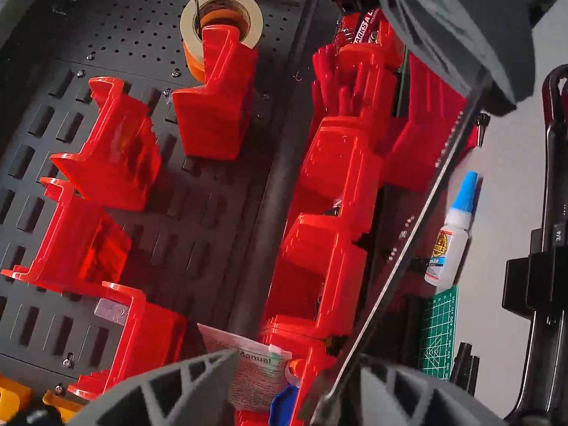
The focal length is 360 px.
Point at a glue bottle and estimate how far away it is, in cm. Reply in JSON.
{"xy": [453, 235], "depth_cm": 31.9}
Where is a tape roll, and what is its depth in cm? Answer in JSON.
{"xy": [223, 5], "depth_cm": 49.0}
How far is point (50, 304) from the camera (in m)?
0.46
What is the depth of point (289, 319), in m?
0.33
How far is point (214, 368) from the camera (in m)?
0.10
